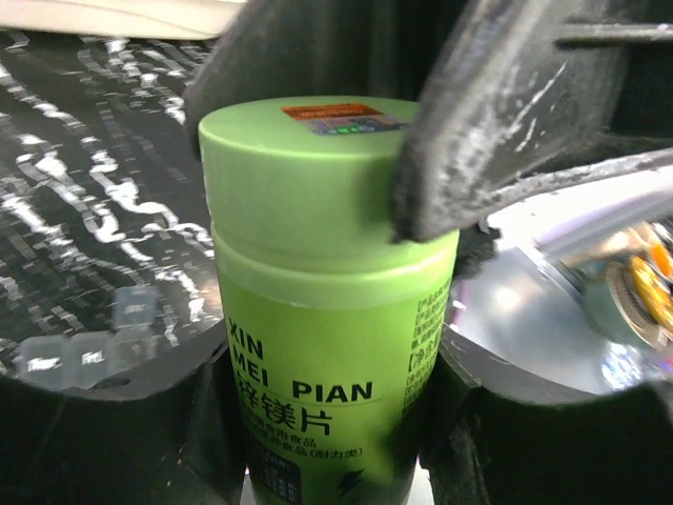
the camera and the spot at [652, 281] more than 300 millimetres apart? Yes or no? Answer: yes
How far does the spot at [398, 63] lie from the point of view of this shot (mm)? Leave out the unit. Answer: 117
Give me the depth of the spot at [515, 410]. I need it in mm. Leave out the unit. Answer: 57
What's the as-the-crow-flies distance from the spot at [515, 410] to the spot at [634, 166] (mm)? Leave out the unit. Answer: 49
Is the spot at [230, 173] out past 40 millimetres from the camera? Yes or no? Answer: yes
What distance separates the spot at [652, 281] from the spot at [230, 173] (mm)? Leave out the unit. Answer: 871
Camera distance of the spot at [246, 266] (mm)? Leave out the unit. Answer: 77
